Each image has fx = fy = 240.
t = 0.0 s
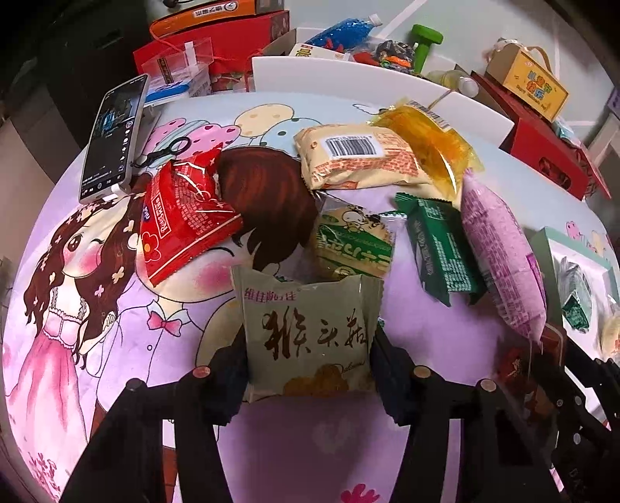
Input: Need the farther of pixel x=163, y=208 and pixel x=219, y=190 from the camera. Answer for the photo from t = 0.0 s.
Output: pixel x=219, y=190
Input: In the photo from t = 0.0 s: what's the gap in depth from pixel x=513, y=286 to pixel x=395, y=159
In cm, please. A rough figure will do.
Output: 6
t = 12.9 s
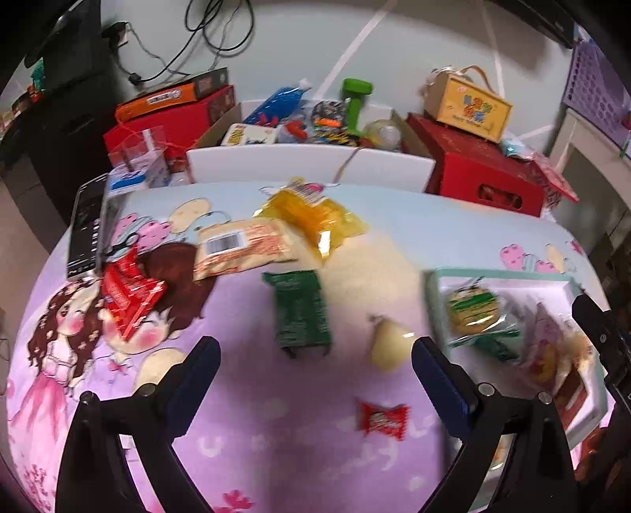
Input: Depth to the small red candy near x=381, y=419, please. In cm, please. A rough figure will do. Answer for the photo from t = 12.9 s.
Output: 15
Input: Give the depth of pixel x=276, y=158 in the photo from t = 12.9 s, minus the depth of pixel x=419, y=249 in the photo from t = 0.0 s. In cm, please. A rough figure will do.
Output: 20
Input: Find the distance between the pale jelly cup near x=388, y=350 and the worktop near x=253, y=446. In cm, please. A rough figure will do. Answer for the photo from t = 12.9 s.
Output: 13
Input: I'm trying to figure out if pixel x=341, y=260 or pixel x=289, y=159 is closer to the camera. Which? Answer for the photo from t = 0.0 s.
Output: pixel x=341, y=260
